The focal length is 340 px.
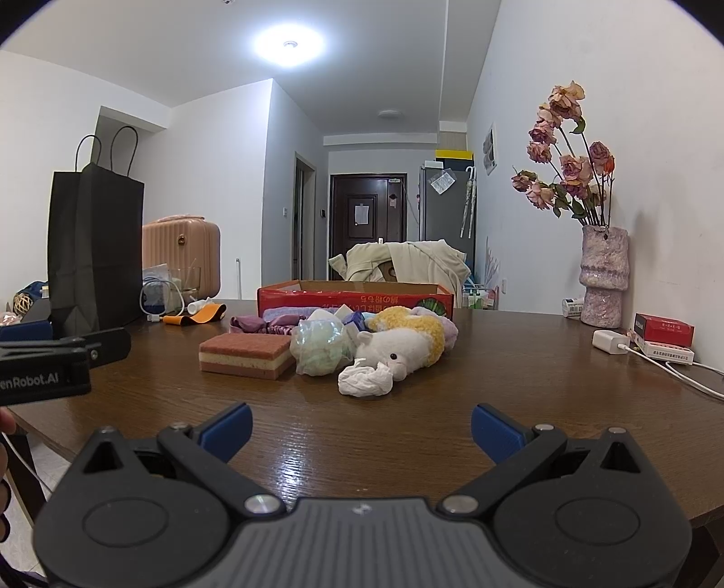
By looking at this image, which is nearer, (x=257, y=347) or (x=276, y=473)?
(x=276, y=473)

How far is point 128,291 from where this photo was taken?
1.982 feet

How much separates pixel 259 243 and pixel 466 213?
2.003m

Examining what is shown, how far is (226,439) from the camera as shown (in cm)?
10.8

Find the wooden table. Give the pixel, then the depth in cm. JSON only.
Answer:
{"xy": [520, 362], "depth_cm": 41.2}

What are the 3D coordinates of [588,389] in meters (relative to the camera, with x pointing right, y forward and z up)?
(0.249, 0.310, -0.069)

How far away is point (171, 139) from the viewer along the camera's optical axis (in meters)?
2.866

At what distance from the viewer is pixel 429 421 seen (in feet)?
0.860

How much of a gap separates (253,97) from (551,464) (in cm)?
368.4

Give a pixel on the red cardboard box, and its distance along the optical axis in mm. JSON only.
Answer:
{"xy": [355, 298], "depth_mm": 536}

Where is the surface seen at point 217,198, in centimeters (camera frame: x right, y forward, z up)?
(-144.9, 293.5, 127.0)

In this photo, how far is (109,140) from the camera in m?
2.919

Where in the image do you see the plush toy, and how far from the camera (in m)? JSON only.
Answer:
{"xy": [402, 341], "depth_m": 0.353}

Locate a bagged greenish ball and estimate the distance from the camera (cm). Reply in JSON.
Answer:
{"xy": [321, 348], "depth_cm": 34.3}

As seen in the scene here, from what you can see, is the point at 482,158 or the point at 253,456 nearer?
the point at 253,456

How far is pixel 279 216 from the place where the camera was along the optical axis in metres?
3.327

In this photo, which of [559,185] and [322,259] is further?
[322,259]

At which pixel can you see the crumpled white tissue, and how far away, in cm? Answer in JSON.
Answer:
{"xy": [365, 380], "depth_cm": 30.4}

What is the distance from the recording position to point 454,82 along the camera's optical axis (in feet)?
7.973

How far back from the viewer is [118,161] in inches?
118.19

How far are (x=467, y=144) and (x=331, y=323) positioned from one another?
3866 millimetres

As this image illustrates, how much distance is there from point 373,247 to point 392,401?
119.4 centimetres
